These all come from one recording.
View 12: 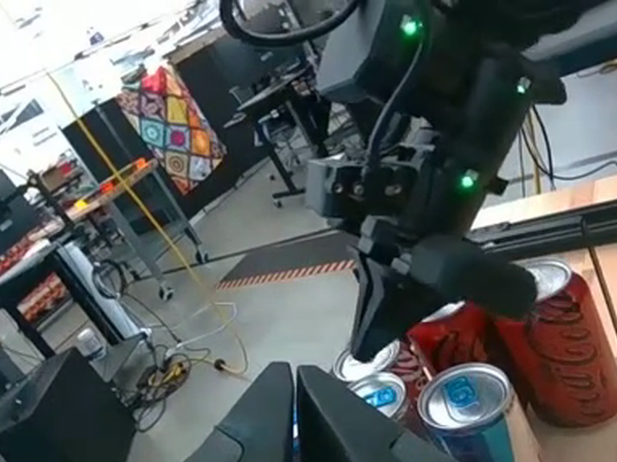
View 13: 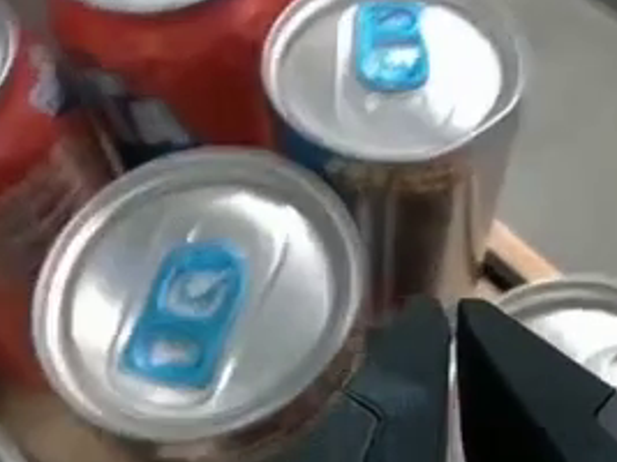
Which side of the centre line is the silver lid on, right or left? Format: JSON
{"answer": "left"}
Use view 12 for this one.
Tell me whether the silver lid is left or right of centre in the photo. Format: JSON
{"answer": "right"}
